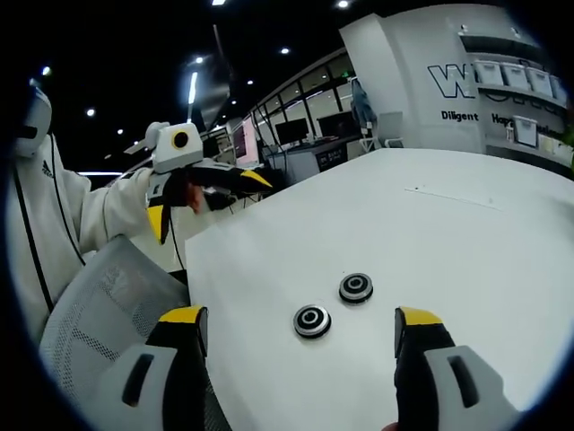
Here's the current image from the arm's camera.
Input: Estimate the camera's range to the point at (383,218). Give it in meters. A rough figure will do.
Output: around 0.37m
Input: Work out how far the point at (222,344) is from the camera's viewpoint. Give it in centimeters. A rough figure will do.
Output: around 21cm
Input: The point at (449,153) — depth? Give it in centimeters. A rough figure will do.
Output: around 66cm
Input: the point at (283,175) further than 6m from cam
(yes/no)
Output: no
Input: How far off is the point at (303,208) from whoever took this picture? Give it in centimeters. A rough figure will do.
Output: around 54cm
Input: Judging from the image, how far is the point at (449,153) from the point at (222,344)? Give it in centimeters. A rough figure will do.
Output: around 109cm
